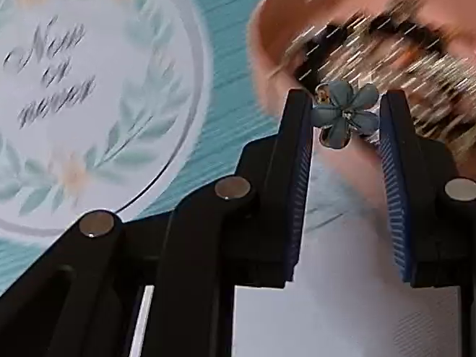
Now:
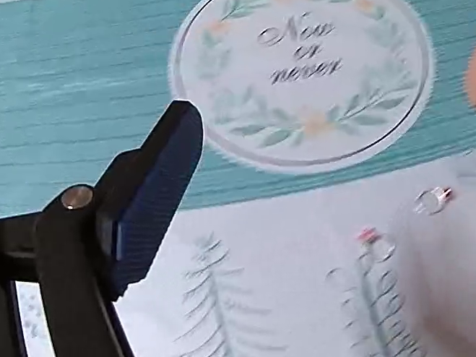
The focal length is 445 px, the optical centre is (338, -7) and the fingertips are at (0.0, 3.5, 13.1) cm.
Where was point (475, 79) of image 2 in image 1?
[261, 78]
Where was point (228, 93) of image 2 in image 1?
out of view
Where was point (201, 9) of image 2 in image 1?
out of view
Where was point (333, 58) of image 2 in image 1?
[85, 78]
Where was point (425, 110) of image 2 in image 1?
[202, 132]
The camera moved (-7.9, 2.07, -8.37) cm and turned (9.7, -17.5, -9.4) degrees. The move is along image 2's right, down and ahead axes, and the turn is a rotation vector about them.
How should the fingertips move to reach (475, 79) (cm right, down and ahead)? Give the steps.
Match in image 1: (261, 78)
Lens distortion: too large to triangulate
Depth ≈ 29.5 cm
Right of the camera ≈ 9.5 cm
Down from the camera ≈ 6.0 cm
Offset = (right, down, depth) - fingertips = (9.5, 6.0, 29.5) - (0.0, 3.5, 13.1) = (9.5, 2.5, 16.4) cm
Between the fingers? no
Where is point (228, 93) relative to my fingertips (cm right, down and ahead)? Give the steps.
Match in image 1: out of view, so can't triangulate
Depth ≈ 30.4 cm
Right of the camera ≈ -7.8 cm
Down from the camera ≈ 7.1 cm
Offset = (right, down, depth) - fingertips = (-7.8, 7.1, 30.4) - (0.0, 3.5, 13.1) = (-7.8, 3.6, 17.3) cm
Between the fingers? no
